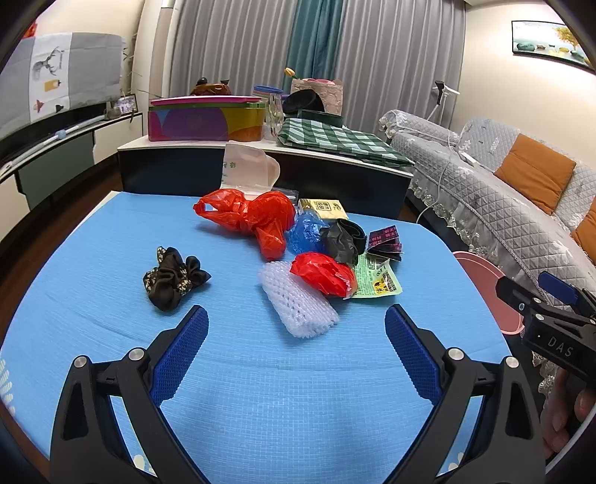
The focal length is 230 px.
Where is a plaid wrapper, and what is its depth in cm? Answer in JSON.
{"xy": [298, 133], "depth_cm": 40.9}
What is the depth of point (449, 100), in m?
1.635
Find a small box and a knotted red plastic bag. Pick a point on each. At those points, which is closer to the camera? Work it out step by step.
Small box: pixel (327, 209), depth ≈ 36.3 cm
Knotted red plastic bag: pixel (321, 273), depth ≈ 21.6 cm
Depths: 21.6 < 36.3
Closer to the camera: knotted red plastic bag
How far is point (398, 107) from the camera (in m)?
1.827
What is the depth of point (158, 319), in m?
0.187
